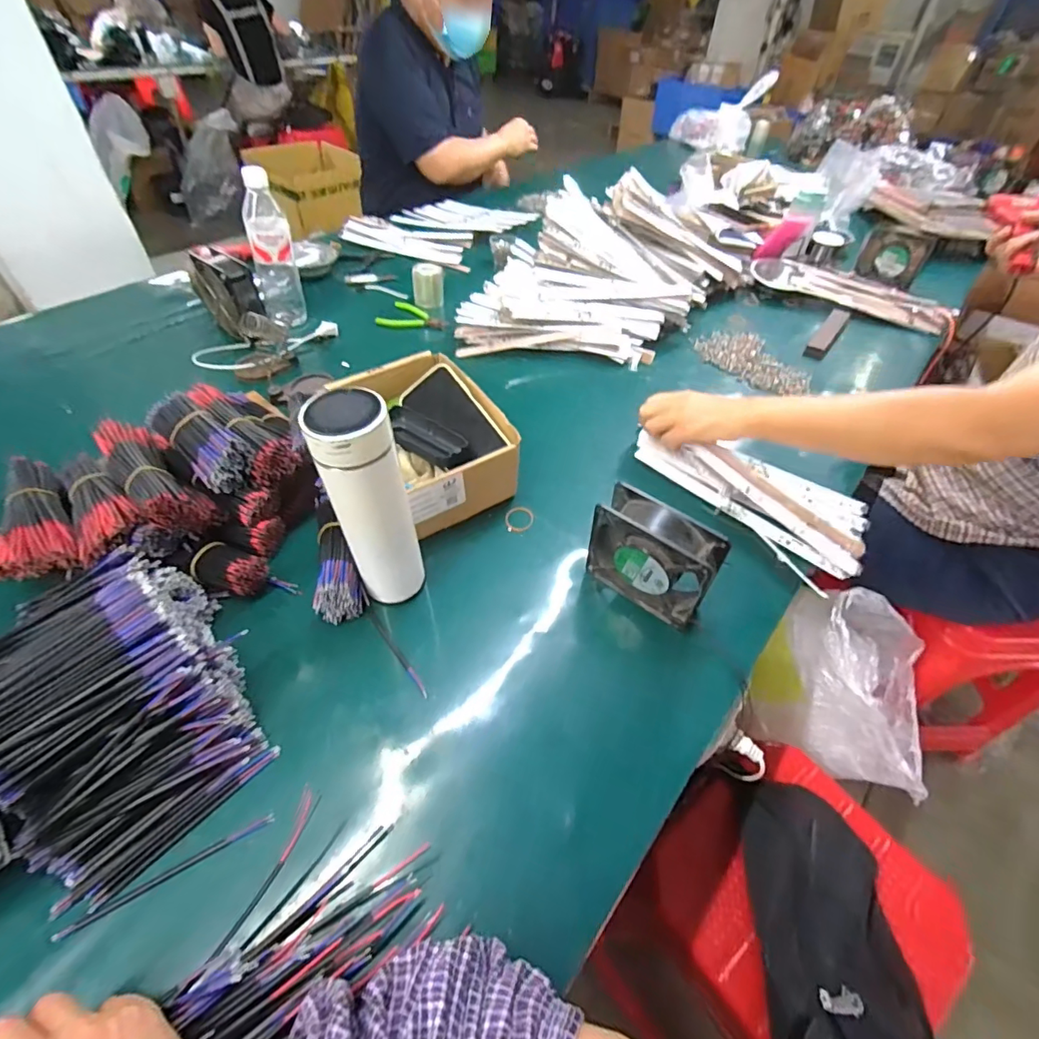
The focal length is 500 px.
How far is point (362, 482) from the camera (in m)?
0.43
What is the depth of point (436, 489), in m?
0.58
